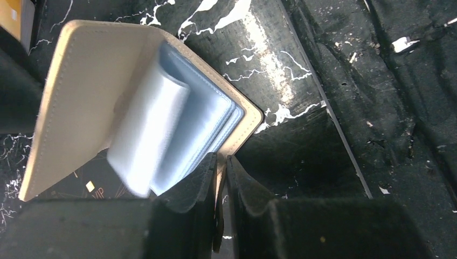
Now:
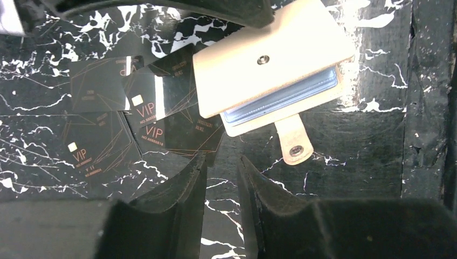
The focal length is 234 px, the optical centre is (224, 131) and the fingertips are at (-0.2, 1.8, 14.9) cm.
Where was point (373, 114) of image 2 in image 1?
[288, 123]
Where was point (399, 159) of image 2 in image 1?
[350, 171]
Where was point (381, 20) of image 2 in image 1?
[239, 8]
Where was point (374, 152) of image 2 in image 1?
[314, 172]
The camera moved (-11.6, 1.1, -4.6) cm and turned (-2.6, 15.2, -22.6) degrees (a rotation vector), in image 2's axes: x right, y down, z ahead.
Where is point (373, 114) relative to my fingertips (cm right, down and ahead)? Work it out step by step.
Same point in image 1: (288, 123)
Lens distortion: small
With the camera's turn undone = (288, 123) rotated by (2.6, -15.2, 22.6) degrees = (226, 126)
Parallax in x = 226 - 373 = -147 px
Pixels from centre = 226 - 224 = 2 px
Depth = (focal length × move right - pixels from centre × move ahead) / parallax = (234 × (-11.6) - 2 × (-4.6)) / (-147) = (-2714.4 - (-9.2)) / (-147) = -2705.2 / (-147) = 18.4 cm
Right of the camera ≈ 11.9 cm
Down from the camera ≈ -1.4 cm
From the fingertips = (right, down, depth) - fingertips = (11.9, -1.4, 18.4) - (-0.2, 1.8, 14.9) = (12.1, -3.2, 3.5) cm
Is that point where the fingertips would close? no
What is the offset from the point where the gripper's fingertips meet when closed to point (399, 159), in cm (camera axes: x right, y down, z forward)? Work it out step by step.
Same point in image 1: (350, 171)
Lens distortion: small
With the camera's turn undone = (350, 171) rotated by (2.6, -15.2, 22.6) degrees = (259, 187)
Parallax in x = 259 - 399 = -140 px
Pixels from centre = 259 - 224 = 35 px
Depth = (focal length × move right - pixels from centre × move ahead) / parallax = (234 × (-11.6) - 35 × (-4.6)) / (-140) = (-2714.4 - (-161)) / (-140) = -2553.4 / (-140) = 18.2 cm
Right of the camera ≈ 13.8 cm
Down from the camera ≈ 2.2 cm
From the fingertips = (right, down, depth) - fingertips = (13.8, 2.2, 18.2) - (-0.2, 1.8, 14.9) = (14.0, 0.4, 3.3) cm
Is that point where the fingertips would close? no
